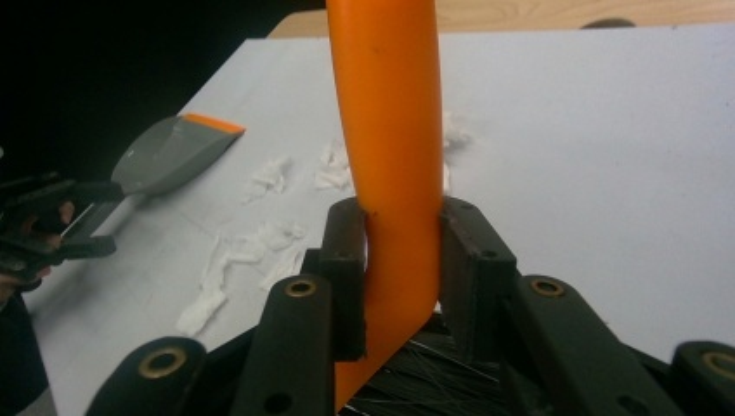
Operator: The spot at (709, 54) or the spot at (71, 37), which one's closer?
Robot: The spot at (709, 54)
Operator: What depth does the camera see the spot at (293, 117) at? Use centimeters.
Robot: 43.2 cm
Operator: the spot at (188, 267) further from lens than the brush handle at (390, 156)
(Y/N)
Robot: Y
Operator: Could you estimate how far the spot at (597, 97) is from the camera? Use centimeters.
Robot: 25.8 cm
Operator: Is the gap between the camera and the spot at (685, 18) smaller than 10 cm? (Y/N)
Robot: N
